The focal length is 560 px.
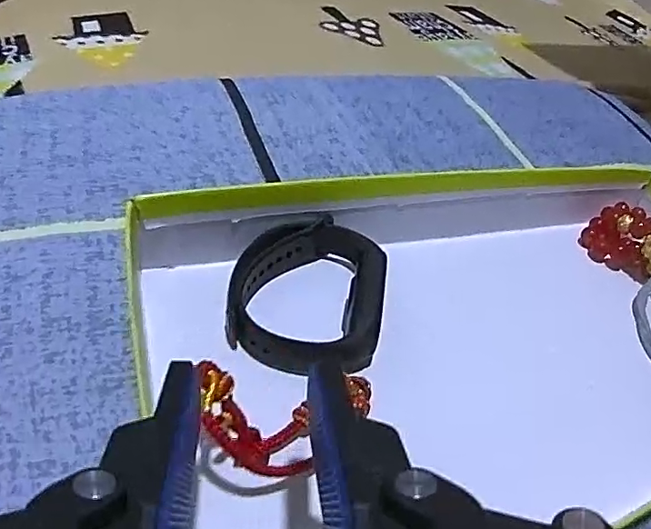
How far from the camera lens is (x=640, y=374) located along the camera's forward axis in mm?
208

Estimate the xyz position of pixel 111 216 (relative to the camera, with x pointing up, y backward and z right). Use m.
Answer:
(0.020, -0.226, -0.091)

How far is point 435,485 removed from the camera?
0.265ft

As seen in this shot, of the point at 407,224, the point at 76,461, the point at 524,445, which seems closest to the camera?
the point at 76,461

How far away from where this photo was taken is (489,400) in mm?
189

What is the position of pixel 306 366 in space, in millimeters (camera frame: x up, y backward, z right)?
(-33, -180, -6)

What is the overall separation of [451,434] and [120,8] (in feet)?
2.065

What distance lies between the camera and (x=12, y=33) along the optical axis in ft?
1.672

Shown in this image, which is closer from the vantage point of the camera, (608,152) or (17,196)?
(17,196)

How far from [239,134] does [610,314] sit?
20.5 centimetres

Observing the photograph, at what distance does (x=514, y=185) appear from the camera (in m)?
0.250

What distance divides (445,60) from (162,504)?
61.1cm

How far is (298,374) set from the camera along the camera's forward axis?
0.602 ft

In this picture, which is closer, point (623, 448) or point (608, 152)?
point (623, 448)

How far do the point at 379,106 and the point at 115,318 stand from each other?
212 millimetres

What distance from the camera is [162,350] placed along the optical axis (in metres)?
0.182

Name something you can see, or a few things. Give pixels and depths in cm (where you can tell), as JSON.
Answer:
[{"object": "shallow white green-rimmed cardboard tray", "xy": [451, 178], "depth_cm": 23.6}, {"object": "red braided cord bracelet", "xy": [260, 431]}]

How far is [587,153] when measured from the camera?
0.342m
